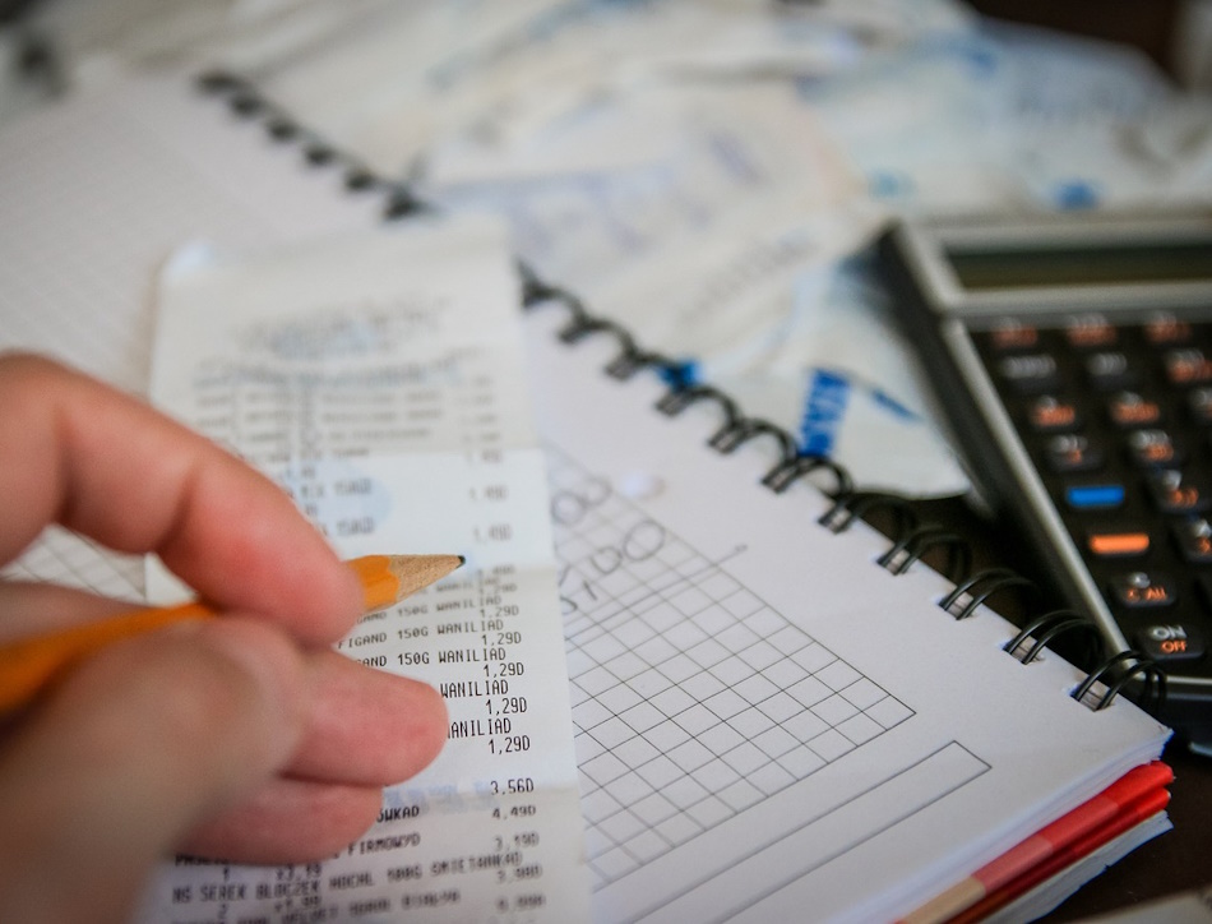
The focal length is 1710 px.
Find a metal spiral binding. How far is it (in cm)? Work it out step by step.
Position in the image: (732, 423)
Opposite edges: (204, 78), (1161, 698)
Span in the image = sqrt((1161 - 204)^2 + (698 - 78)^2) = 1140 px
Real span ≈ 17.0 cm
Distance from the camera = focal length * real span / span in the image = 1710 * 17.0 / 1140 = 25.5 cm
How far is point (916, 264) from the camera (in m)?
0.290
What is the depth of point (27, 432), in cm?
18.4
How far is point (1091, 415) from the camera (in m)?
0.261
